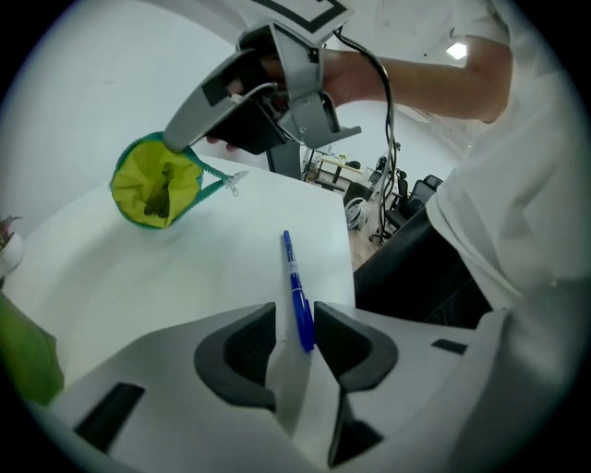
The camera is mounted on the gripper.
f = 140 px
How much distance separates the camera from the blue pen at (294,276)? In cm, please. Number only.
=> 13.6
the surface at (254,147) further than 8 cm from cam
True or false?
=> true
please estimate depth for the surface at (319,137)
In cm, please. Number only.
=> 11.1
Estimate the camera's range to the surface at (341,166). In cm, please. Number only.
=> 177.6
